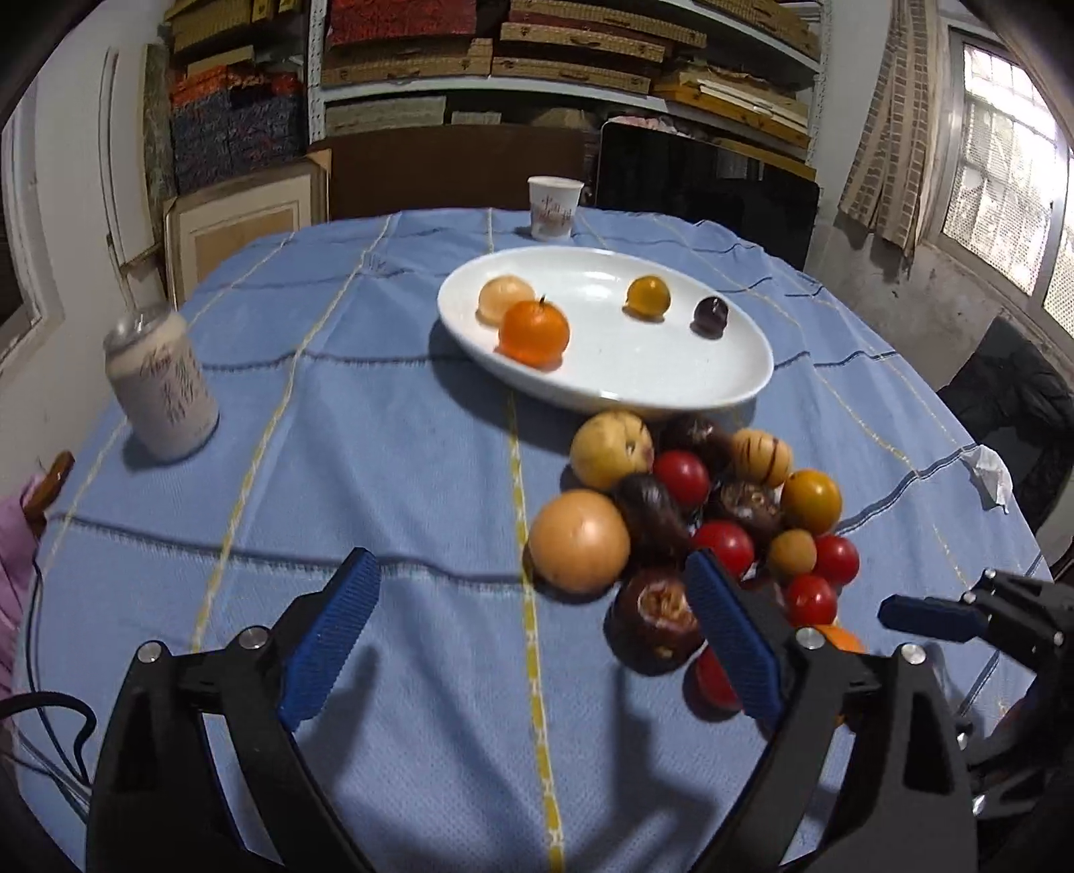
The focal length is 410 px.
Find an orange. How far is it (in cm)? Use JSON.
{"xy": [535, 332], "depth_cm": 24.5}
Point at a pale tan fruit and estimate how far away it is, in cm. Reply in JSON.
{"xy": [613, 444], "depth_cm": 18.5}
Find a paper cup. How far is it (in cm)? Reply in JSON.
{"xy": [554, 198], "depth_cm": 45.5}
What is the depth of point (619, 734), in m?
0.12
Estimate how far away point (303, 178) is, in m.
0.93
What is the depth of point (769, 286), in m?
0.43
